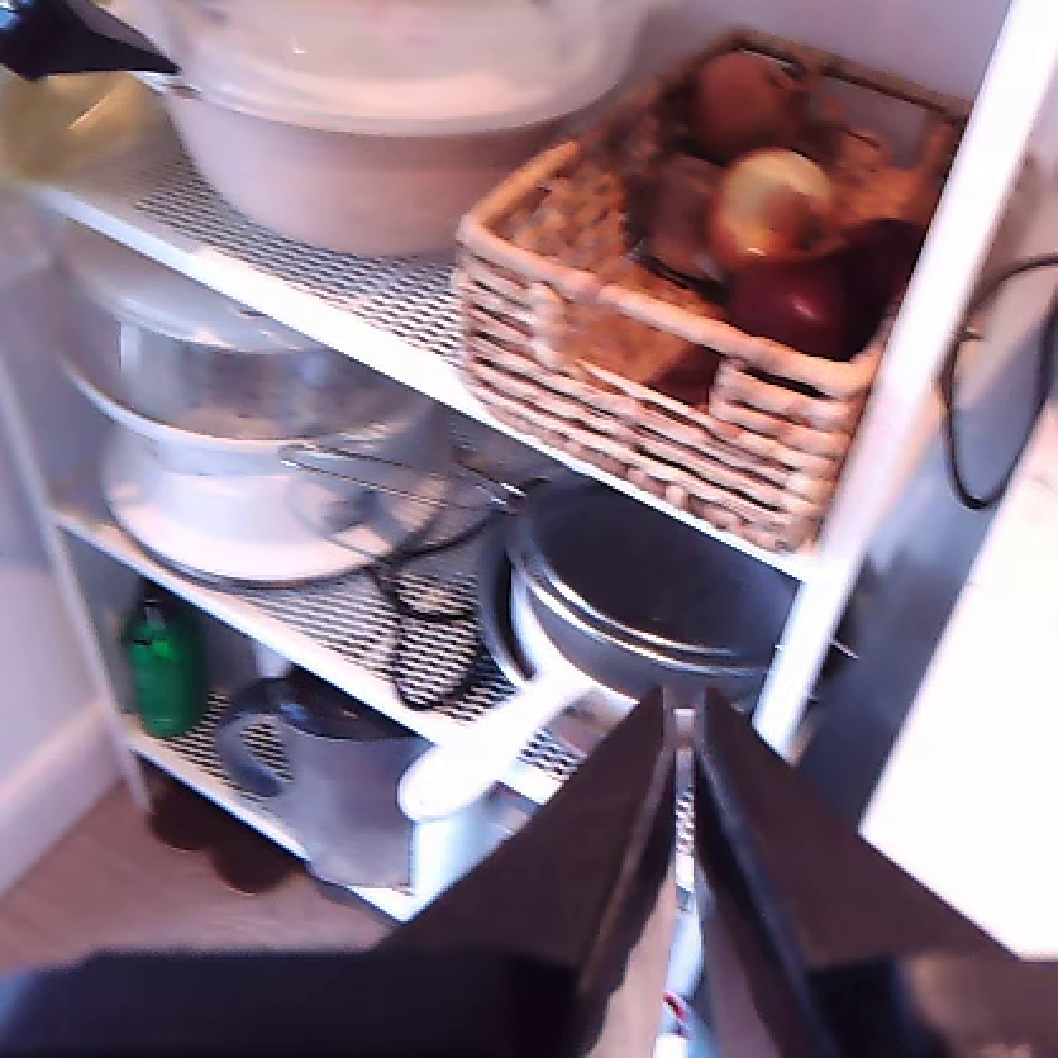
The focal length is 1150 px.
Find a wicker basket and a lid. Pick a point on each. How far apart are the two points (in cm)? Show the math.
Wicker basket: at (573, 325), depth: about 51.2 cm
Lid: at (132, 287), depth: about 70.7 cm
Gap across the image: about 28.8 cm
Depth gap = 70.7 - 51.2 = 19.5 cm
Total distance = sqrt(gap across the image^2 + depth gap^2) = sqrt(28.8^2 + 19.5^2) = 34.8 cm
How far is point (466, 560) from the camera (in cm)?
94.4
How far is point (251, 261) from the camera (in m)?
0.637
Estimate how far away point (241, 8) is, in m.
0.508
